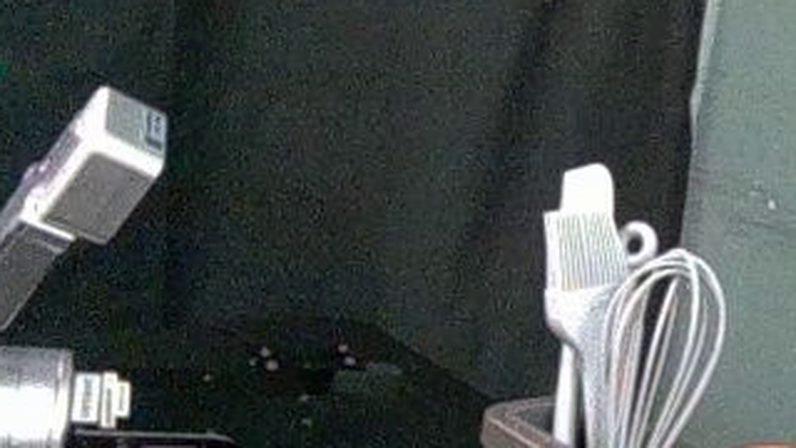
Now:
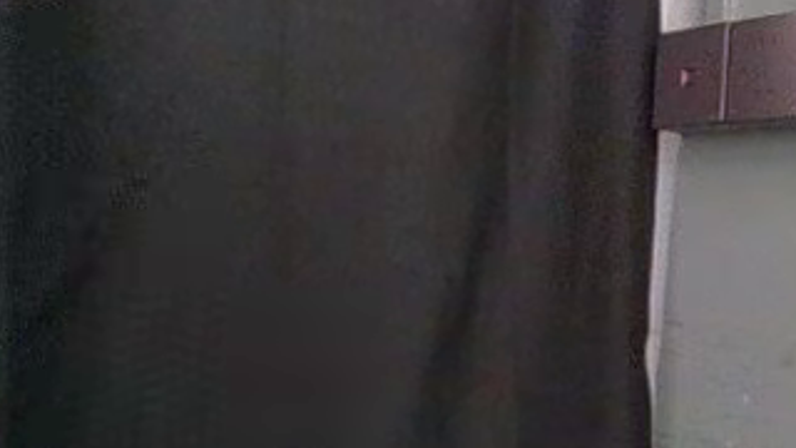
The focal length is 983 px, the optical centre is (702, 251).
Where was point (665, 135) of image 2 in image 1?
out of view
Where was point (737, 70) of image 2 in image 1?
out of view
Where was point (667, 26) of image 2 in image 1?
out of view
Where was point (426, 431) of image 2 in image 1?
[501, 144]
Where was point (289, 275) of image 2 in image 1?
out of view
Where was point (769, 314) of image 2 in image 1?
out of view
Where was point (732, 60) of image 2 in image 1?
out of view
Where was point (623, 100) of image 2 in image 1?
out of view
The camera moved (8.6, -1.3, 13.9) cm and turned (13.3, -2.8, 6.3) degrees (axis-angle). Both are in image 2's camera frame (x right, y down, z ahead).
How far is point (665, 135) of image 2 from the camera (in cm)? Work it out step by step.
Same point in image 1: out of view, so can't triangulate
Estimated depth ≈ 90.2 cm
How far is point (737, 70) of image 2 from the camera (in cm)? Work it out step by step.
Same point in image 1: out of view, so can't triangulate
Estimated depth ≈ 80.9 cm
